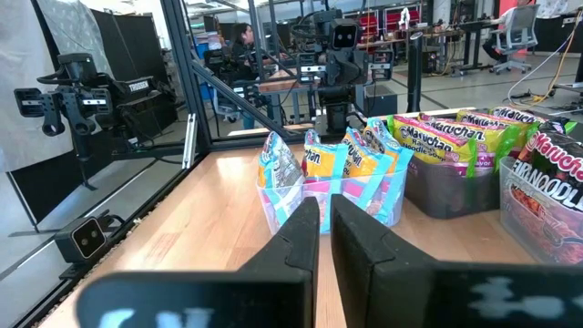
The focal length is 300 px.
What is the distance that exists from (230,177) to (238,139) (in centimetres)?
23.9

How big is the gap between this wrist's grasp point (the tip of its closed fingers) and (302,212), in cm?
2.1

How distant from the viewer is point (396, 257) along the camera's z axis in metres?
0.063

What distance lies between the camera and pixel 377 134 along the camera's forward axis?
404 millimetres

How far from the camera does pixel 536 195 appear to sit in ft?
0.952

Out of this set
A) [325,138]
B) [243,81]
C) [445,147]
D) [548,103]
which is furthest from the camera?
[548,103]

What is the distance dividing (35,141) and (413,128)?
307.1 cm

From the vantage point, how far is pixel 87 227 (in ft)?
1.317

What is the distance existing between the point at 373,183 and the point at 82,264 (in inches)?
15.73

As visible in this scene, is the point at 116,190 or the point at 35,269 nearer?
the point at 35,269

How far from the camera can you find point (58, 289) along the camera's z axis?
1.193 ft

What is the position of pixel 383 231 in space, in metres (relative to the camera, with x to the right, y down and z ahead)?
(0.023, 0.017, 0.075)

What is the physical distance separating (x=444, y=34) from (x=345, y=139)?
187.53 inches

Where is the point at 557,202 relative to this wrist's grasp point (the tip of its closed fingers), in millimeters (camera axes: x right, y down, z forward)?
(231, 17, 157)

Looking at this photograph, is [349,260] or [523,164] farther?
[523,164]

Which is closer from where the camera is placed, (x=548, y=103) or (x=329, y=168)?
(x=329, y=168)

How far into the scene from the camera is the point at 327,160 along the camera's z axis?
1.214 feet

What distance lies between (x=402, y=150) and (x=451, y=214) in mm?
121

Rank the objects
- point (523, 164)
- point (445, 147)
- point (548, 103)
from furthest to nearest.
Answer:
point (548, 103)
point (445, 147)
point (523, 164)

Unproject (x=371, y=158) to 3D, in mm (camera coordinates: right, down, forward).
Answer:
(96, -5, 357)

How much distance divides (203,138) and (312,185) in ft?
1.673

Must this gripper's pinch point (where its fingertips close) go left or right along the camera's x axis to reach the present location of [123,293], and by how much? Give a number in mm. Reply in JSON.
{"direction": "left", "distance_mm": 30}

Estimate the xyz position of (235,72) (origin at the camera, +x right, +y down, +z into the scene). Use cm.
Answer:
(-47.5, -77.3, 250.7)

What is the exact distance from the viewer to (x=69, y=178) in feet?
9.176

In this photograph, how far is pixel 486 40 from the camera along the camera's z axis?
14.336 ft

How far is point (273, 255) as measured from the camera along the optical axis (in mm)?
64

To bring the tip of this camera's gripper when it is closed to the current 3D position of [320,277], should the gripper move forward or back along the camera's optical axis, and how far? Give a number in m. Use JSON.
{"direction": "forward", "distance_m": 0.218}
